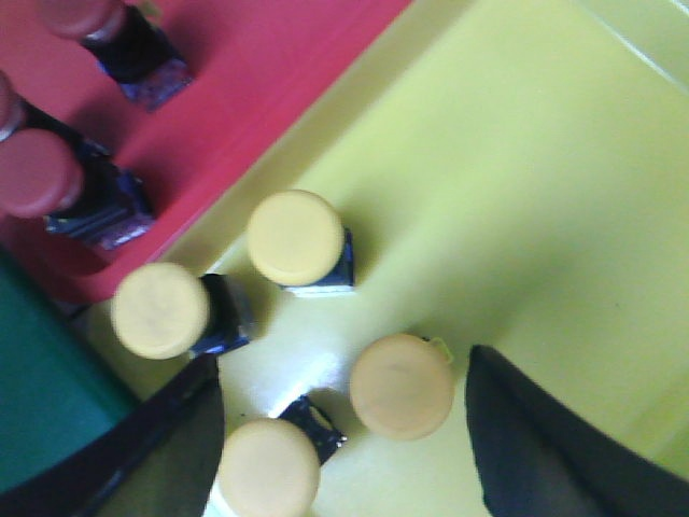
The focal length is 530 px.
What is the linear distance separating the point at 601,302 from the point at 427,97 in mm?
137

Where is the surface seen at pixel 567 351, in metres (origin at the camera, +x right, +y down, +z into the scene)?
(0.109, 0.051, 0.258)

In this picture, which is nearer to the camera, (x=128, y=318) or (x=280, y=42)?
(x=128, y=318)

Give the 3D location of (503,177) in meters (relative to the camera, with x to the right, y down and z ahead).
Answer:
(0.084, -0.036, 0.276)

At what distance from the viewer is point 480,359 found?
109mm

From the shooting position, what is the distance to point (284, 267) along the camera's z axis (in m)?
0.205

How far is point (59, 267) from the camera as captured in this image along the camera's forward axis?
0.865ft

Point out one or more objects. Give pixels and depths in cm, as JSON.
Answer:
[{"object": "red tray", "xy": [270, 65], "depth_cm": 30.0}, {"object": "yellow tray", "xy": [538, 194], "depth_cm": 27.2}]

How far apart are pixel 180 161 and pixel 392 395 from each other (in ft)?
0.614

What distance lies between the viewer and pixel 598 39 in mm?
282

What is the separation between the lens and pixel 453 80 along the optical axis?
0.288m

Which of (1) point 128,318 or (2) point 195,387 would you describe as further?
(1) point 128,318

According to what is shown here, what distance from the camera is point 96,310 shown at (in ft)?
0.851

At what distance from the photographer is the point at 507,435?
93 mm

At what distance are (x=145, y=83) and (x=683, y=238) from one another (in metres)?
0.282

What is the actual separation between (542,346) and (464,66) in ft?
0.499

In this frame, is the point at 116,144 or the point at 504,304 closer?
the point at 504,304

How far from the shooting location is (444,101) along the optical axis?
0.287 metres
